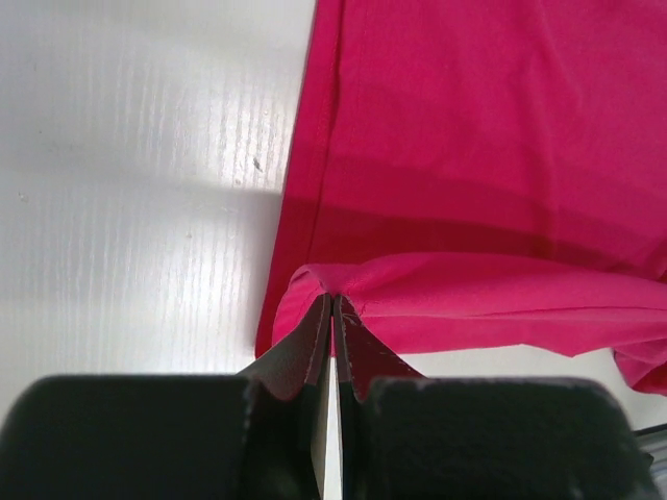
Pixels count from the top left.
Who's closer to the camera, the spot at pixel (421, 81) or the spot at pixel (499, 145)? Answer: the spot at pixel (421, 81)
Does the spot at pixel (623, 370) appear closer to the camera than the spot at pixel (464, 61) in this picture? True or false? Answer: false
how far away is the spot at pixel (36, 167) from the camera in this shot Answer: around 0.175 m
Under 0.6 m from the camera, the spot at pixel (589, 338)? True or false? Answer: true
what depth is the spot at pixel (150, 54) at Answer: around 0.176 m
Measure the spot at pixel (499, 145) to the spot at pixel (589, 338), straight line. Answer: around 0.212 m
